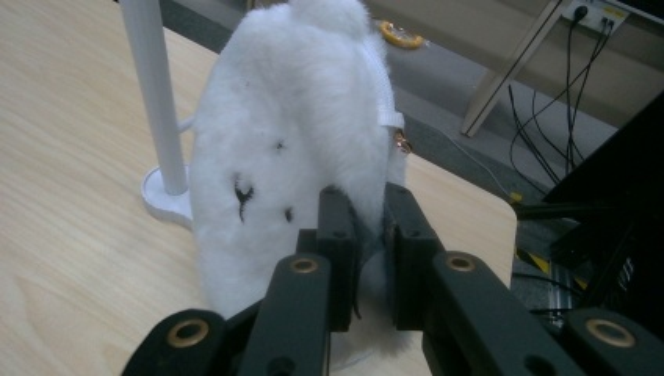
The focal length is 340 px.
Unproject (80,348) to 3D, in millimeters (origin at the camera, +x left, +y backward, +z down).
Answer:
(172, -232, 110)

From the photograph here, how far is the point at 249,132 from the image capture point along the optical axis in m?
0.13

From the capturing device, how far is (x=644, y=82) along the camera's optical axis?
1.23m

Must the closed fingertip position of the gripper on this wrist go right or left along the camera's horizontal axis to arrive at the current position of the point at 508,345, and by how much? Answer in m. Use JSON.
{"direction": "right", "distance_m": 0.017}

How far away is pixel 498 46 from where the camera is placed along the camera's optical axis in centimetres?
142.8

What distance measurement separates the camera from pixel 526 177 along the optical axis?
1.60 metres

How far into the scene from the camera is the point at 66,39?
1.404 ft

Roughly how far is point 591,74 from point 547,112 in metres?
0.78

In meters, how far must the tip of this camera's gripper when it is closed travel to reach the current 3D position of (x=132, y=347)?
0.22

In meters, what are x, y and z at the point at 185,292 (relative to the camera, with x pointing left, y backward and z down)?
(0.117, -0.272, 0.084)

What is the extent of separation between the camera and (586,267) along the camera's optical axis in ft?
4.04

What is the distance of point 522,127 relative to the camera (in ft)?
6.07

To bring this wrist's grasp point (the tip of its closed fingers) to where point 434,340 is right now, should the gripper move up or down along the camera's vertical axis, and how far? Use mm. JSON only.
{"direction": "down", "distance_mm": 26}

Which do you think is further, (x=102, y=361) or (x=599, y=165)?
(x=599, y=165)

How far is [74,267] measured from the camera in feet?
0.86

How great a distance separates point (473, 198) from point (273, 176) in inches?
14.24

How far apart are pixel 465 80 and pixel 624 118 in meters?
0.92

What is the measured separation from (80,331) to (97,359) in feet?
0.08

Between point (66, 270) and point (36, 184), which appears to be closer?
point (66, 270)

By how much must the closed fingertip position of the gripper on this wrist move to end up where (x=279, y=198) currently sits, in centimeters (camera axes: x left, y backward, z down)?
(2.8, -1.1, -0.3)

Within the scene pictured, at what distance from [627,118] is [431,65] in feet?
3.56

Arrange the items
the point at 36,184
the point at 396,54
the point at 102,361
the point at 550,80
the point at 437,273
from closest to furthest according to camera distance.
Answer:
the point at 437,273 → the point at 102,361 → the point at 36,184 → the point at 550,80 → the point at 396,54

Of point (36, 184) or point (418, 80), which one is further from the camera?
point (418, 80)

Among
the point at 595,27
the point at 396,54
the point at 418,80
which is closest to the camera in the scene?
the point at 595,27

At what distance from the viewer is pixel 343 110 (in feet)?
0.30

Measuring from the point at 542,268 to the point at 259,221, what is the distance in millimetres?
1358

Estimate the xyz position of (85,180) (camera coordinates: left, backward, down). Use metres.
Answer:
(0.227, -0.311, -0.006)
